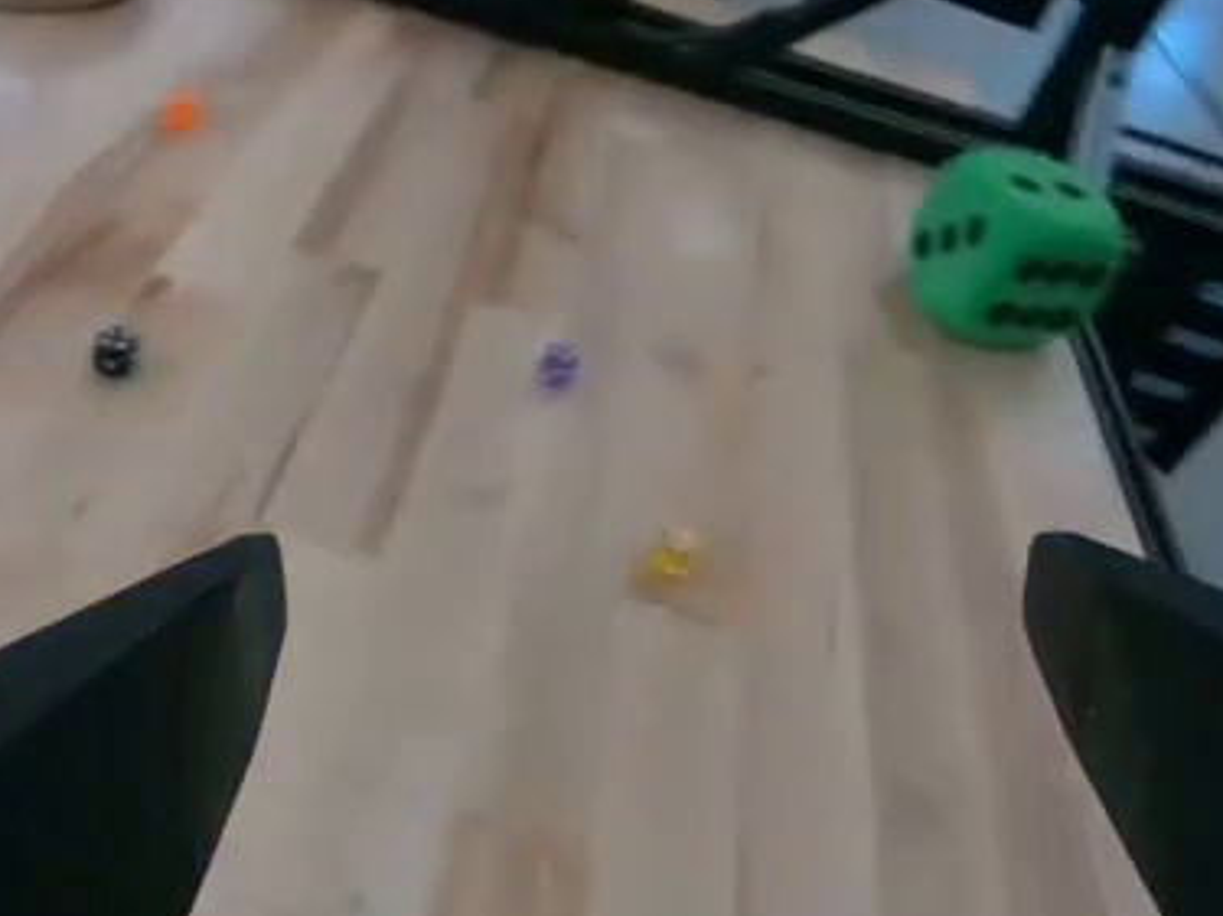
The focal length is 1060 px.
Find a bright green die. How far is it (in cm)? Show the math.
Position in the image: (1019, 246)
Edges: (920, 205), (1104, 297)
Size in pixels = √((1104 − 920)² + (297 − 205)²) = 206 px
Real size ≈ 10.5 cm
Distance = focal length × real size / size in pixels = 1060 × 10.5 / 206 = 54.0 cm
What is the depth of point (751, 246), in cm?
58.1
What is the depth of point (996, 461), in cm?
49.2
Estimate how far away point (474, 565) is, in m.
0.374
